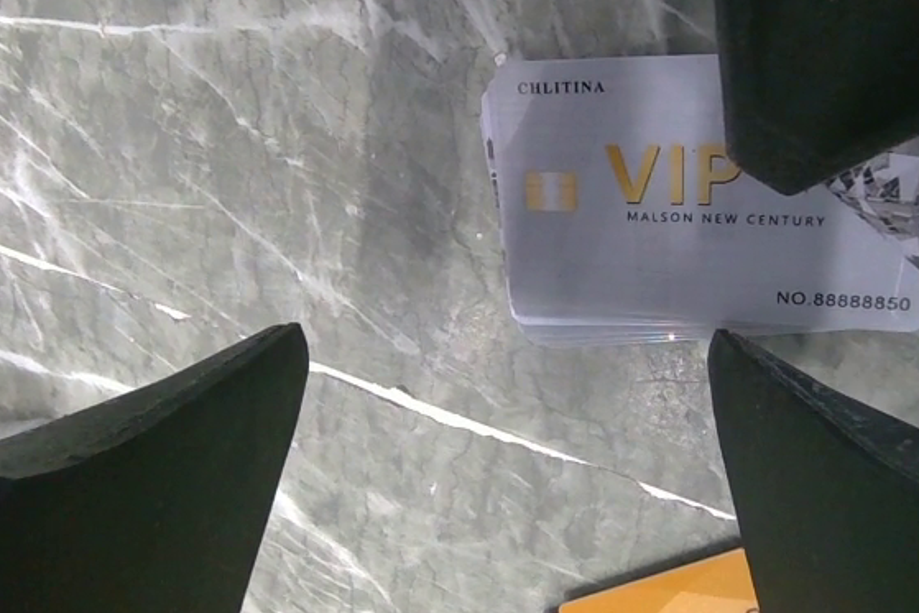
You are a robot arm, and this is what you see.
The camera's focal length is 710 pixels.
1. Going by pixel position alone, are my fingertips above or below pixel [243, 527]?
above
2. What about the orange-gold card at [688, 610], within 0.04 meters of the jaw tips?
no
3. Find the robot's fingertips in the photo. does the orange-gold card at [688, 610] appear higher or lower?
lower
